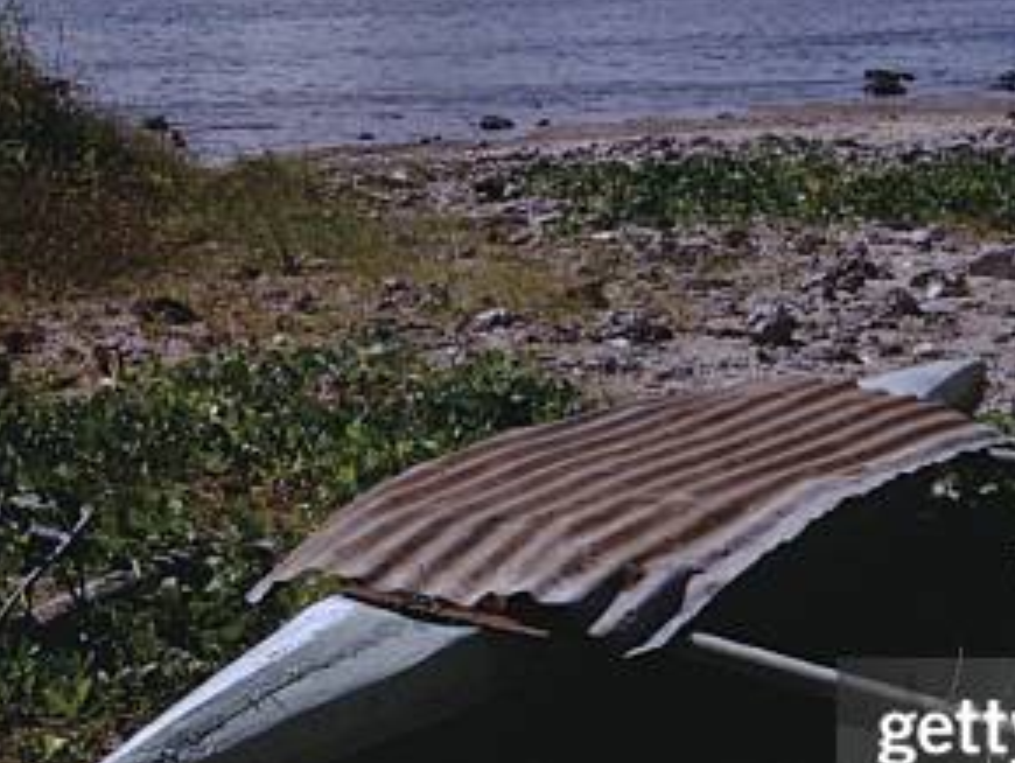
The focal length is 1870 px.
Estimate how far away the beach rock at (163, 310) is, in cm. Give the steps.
Endpoints: (134, 308), (199, 317)
True size ≈ 38.5 cm
Size in the image = sqrt((199 - 134)^2 + (317 - 308)^2) = 66 px
Distance = focal length * true size / size in the image = 1870 * 38.5 / 66 = 1090.8 cm
